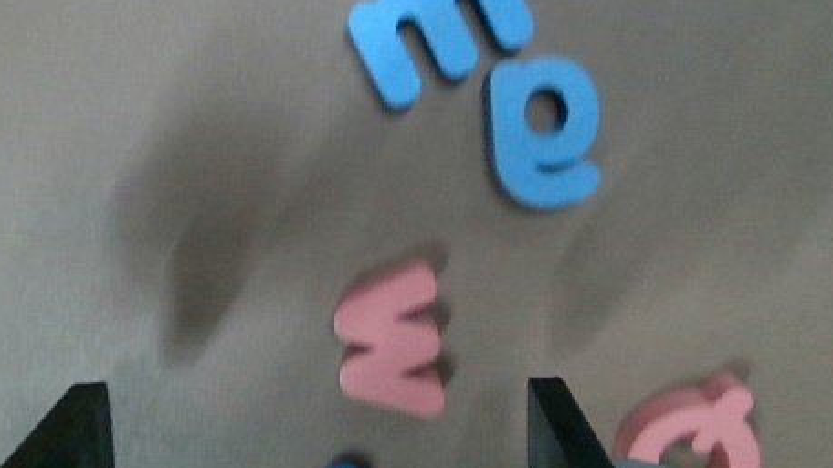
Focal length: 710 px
[request] Would the jaws have to travel up or down in the wrist-cam image to be aimed directly at the pink letter at 395,335?
[reply] Up
[request] Would the gripper have to move left or right to meet the pink letter at 395,335?
[reply] Right
